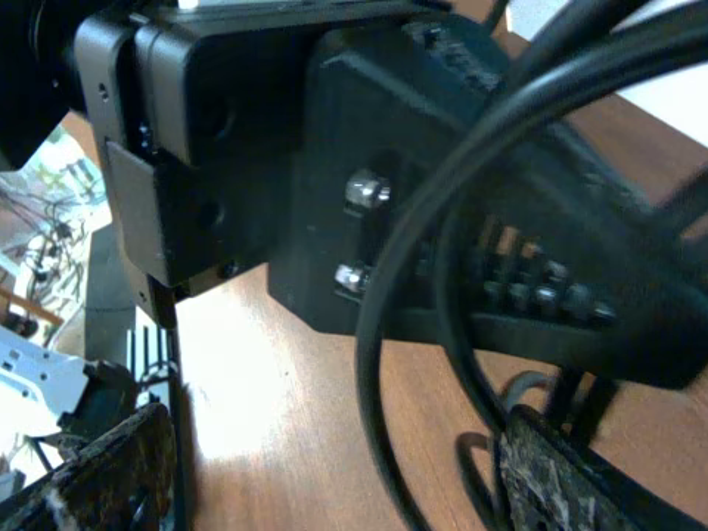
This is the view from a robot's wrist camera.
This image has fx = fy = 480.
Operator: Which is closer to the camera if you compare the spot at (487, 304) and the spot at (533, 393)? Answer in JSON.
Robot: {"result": "spot at (487, 304)"}
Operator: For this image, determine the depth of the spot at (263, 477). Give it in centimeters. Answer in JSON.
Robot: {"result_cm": 50.2}
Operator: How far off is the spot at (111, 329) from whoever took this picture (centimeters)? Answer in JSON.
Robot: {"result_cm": 194.1}
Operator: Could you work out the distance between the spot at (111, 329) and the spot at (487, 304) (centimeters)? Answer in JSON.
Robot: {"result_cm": 213.1}
